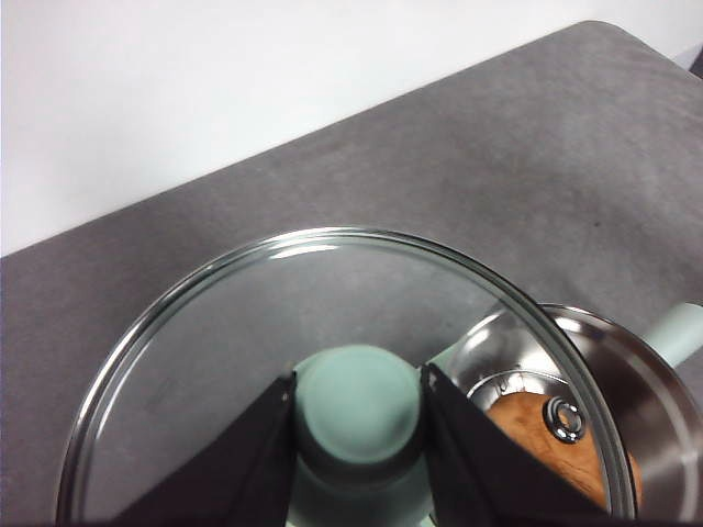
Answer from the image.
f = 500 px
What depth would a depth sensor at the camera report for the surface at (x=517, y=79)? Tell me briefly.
Its depth is about 69.8 cm.
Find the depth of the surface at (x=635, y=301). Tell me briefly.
I'd estimate 50.8 cm.
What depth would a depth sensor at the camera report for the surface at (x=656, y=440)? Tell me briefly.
That's 29.5 cm.
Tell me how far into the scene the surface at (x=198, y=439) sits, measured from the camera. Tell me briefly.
Roughly 16.4 cm from the viewpoint.
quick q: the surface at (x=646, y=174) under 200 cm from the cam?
yes
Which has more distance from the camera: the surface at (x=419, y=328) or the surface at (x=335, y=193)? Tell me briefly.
The surface at (x=335, y=193) sits farther back.
